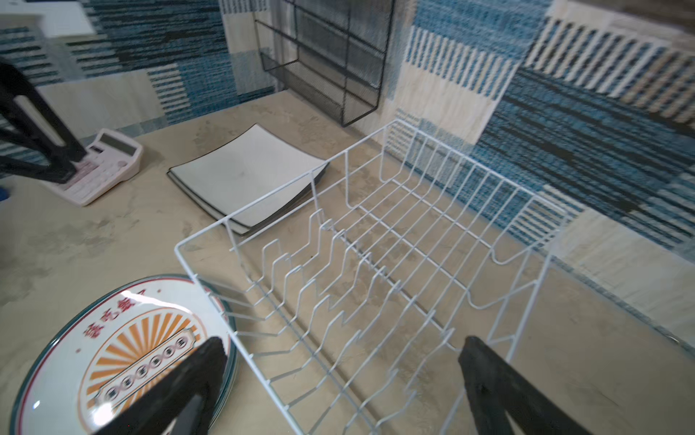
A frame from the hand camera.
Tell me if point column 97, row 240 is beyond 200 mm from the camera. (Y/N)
Y.

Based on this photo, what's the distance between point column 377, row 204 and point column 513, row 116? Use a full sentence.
A string stretched from point column 377, row 204 to point column 513, row 116 would measure 284 mm.

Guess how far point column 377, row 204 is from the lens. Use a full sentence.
Along the camera's viewing axis, point column 377, row 204 is 506 mm out.

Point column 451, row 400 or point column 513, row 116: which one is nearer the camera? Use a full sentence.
Weighing point column 451, row 400 against point column 513, row 116 for camera distance, the nearer is point column 451, row 400.

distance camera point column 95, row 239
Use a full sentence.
Point column 95, row 239 lies at roughly 398 mm from the camera.

